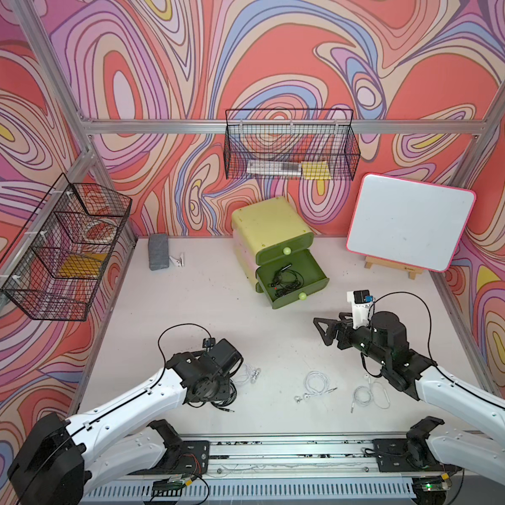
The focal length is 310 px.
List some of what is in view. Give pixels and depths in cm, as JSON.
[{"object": "black earphones with silver buds", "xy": [282, 288], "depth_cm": 96.0}, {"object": "green yellow drawer cabinet", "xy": [271, 241], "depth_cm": 90.7}, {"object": "small white clip", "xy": [179, 262], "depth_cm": 111.3}, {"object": "grey whiteboard eraser", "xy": [158, 245], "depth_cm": 116.2}, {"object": "pink framed whiteboard", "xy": [409, 221], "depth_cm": 103.2}, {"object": "wooden whiteboard easel", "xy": [412, 272], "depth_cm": 107.4}]
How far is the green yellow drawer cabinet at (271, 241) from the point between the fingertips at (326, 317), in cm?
26.8
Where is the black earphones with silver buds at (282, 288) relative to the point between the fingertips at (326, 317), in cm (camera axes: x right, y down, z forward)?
-11.3, -7.2, 12.3
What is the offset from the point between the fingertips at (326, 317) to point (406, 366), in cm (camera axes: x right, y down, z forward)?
12.1, 6.3, -21.1
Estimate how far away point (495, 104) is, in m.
0.856
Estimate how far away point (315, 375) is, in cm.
87.7
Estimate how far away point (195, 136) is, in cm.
95.4
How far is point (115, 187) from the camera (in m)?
1.072
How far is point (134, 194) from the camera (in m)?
1.106
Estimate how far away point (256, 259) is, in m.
0.904
